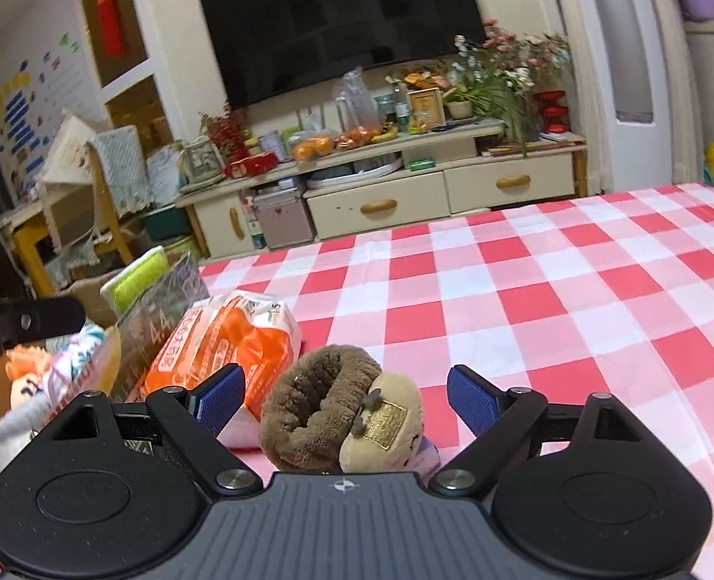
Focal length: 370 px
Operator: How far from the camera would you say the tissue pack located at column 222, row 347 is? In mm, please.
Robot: 248 millimetres
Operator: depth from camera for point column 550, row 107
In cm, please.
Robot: 122.6 centimetres
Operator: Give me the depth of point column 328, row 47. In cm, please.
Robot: 126.6 centimetres
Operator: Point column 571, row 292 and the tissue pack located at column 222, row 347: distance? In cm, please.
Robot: 29.0 centimetres
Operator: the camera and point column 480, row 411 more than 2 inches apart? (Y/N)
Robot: Y
